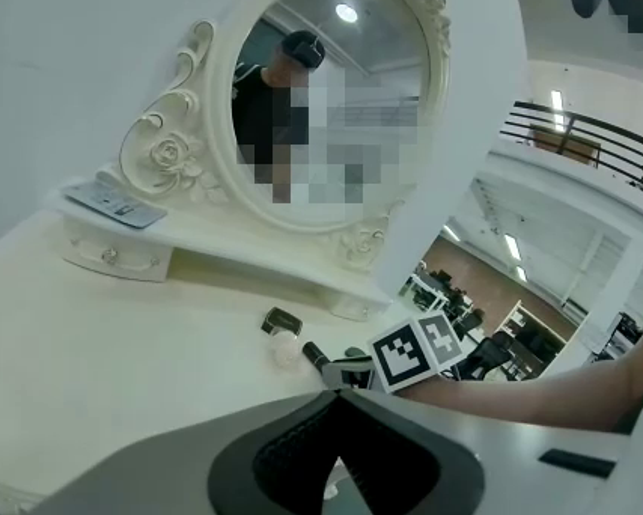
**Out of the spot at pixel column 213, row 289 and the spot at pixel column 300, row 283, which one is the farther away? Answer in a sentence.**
Between the spot at pixel column 300, row 283 and the spot at pixel column 213, row 289, the one that lies farther from the camera is the spot at pixel column 300, row 283.

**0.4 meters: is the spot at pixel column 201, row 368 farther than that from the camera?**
No.

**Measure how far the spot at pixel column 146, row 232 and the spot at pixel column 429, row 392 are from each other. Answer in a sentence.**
Between the spot at pixel column 146, row 232 and the spot at pixel column 429, row 392, the distance is 0.419 meters.

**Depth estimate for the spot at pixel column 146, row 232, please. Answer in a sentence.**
The spot at pixel column 146, row 232 appears at a camera distance of 0.285 meters.

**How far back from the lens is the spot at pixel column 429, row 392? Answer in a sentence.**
From the viewpoint of this photo, the spot at pixel column 429, row 392 is 0.205 meters away.

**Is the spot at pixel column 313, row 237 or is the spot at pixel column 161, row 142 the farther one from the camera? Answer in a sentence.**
Of the pair the spot at pixel column 313, row 237 and the spot at pixel column 161, row 142, the one farther out is the spot at pixel column 313, row 237.

